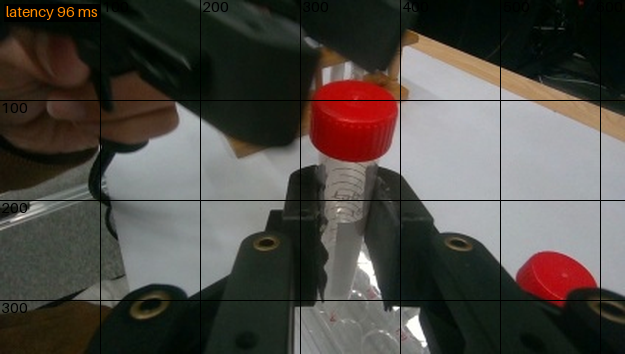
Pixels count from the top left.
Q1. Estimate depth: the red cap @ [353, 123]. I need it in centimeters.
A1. 5.9 cm

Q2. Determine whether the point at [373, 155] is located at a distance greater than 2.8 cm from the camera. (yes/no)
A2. yes

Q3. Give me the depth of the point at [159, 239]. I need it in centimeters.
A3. 28.2 cm

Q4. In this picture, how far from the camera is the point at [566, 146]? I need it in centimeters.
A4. 35.0 cm

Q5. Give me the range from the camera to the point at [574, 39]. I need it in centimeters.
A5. 167.7 cm

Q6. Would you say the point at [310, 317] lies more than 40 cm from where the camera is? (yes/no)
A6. no

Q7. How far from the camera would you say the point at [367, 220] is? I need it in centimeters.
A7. 8.8 cm

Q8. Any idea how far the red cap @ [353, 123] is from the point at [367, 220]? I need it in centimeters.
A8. 3.7 cm

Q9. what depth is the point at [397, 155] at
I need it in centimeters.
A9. 35.1 cm

